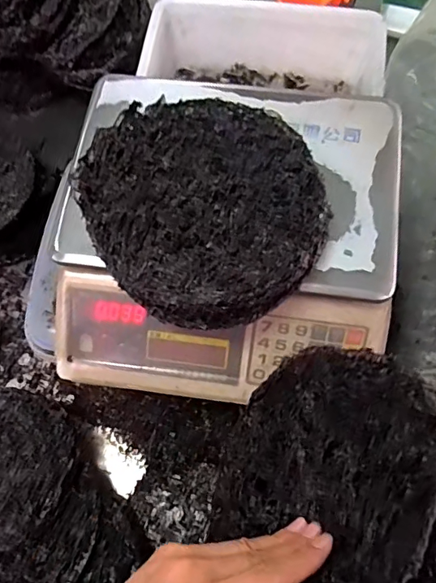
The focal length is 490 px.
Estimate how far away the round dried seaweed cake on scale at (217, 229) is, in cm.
43.8
